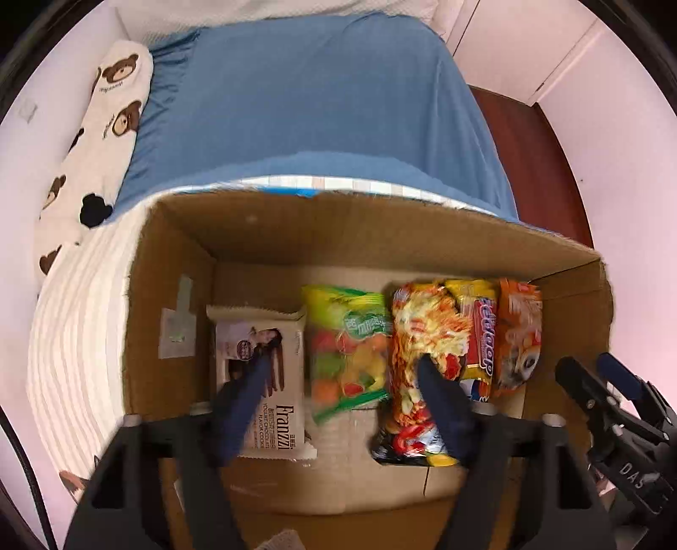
How far does the point at (383, 393) sit from the point at (458, 298)? [centimeters]
9.3 centimetres.
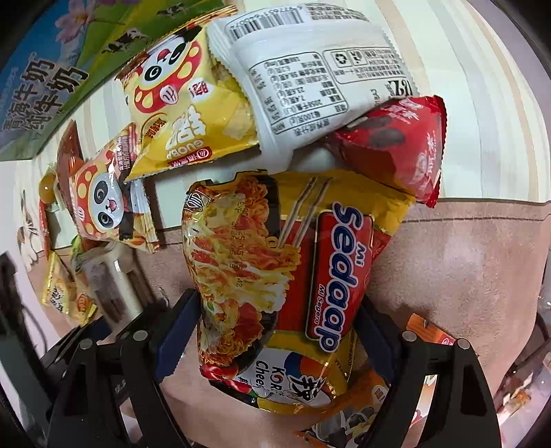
How far does the point at (423, 247) sit from the point at (297, 233)? [centimeters]
5.8 centimetres.
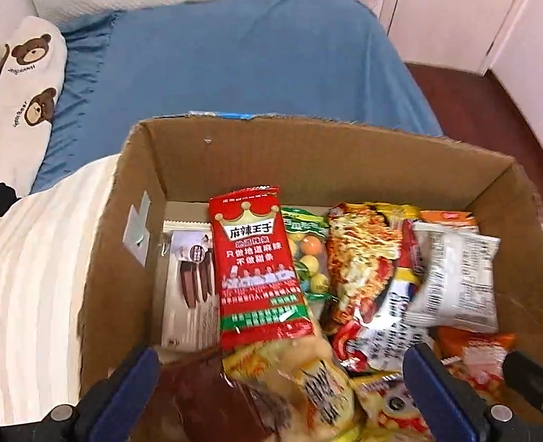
How far does the point at (392, 308) sit from the point at (378, 402)? [centimeters]
7.4 centimetres.
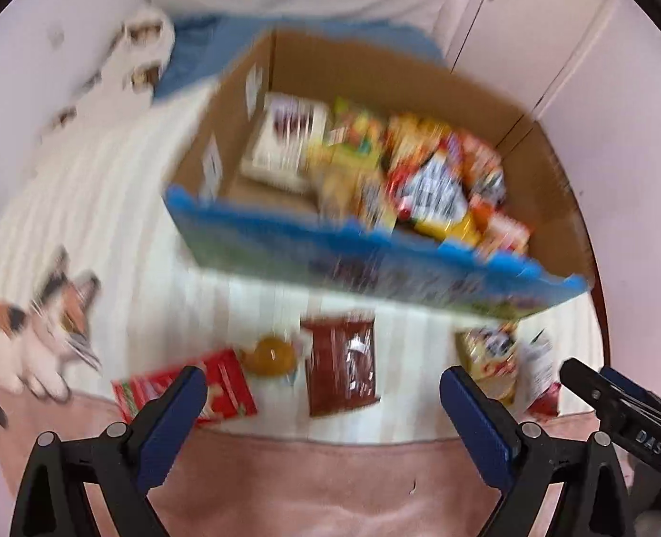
How far does the point at (530, 367) sit from the point at (565, 276)? [centimeters]
10.6 centimetres.
